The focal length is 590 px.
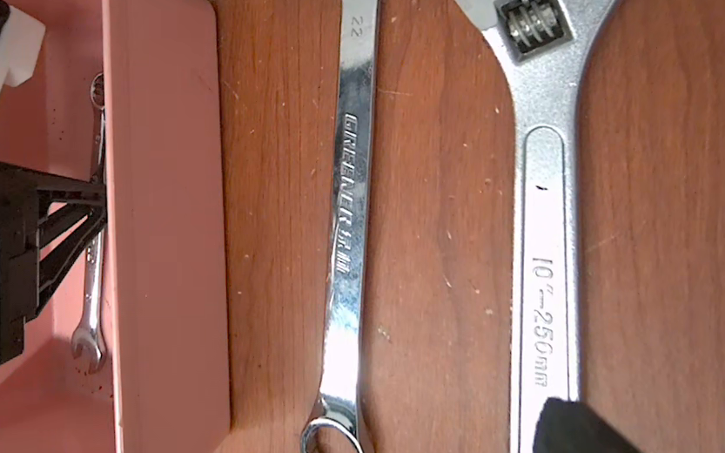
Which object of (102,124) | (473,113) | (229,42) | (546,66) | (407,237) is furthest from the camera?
(102,124)

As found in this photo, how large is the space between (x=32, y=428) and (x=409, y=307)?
220 mm

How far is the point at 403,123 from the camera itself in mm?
249

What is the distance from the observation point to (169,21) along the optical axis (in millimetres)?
242

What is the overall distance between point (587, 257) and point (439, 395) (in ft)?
0.264

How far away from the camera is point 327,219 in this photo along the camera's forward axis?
0.889 feet

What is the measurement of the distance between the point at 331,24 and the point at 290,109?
4.2cm

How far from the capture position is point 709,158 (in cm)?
21.0

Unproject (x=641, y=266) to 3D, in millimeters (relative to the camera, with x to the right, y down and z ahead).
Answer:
(93, 10, 225)

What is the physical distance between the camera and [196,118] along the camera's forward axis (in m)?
0.265

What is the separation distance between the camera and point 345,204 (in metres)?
0.261

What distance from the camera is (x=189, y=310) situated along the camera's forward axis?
269 mm

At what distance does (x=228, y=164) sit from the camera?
0.949 feet

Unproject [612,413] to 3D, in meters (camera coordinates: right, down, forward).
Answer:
(0.085, 0.058, 0.238)

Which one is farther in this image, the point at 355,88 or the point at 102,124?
the point at 102,124

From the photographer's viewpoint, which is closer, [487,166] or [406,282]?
[487,166]

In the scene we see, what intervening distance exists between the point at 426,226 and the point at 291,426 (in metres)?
0.116

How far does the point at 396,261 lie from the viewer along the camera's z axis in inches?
10.28

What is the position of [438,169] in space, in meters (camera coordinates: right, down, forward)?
(0.029, -0.023, 0.247)

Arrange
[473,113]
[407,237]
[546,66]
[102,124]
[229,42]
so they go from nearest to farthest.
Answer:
[546,66], [473,113], [407,237], [229,42], [102,124]

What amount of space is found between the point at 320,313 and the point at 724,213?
15.7 cm

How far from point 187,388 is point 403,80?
0.159 metres

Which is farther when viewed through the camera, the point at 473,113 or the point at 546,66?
the point at 473,113
